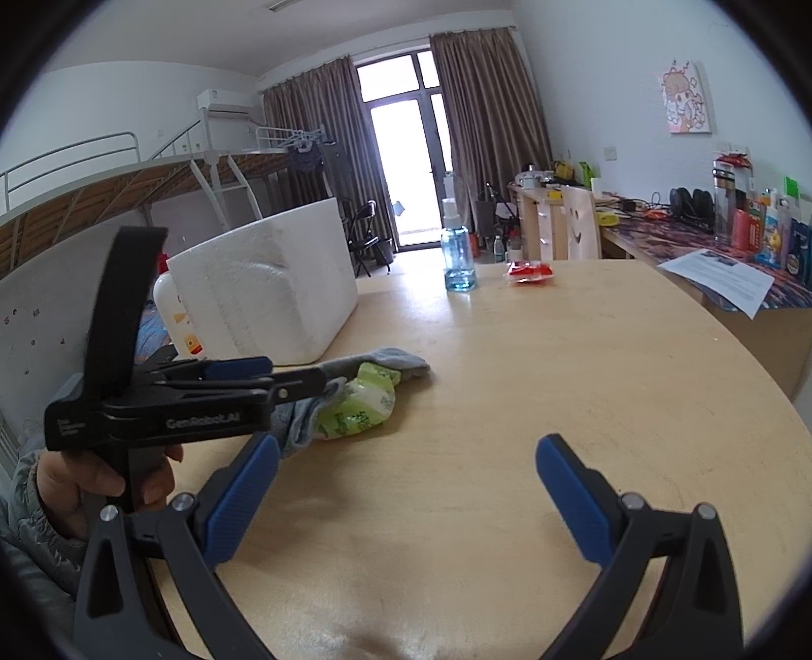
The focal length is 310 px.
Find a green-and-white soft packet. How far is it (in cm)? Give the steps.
Location: (358, 409)
Endpoints: (330, 439), (395, 370)
Apparent size = √((395 − 330)² + (439 − 370)²) = 95 px
True size ≈ 7.0 cm
Distance from the camera = focal length × true size ÷ apparent size = 310 × 7.0 ÷ 95 = 22.8 cm
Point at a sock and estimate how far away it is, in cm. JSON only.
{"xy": [386, 358], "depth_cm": 23.7}
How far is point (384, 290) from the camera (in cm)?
49.2
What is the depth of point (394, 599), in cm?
11.5
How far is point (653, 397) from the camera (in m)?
0.186
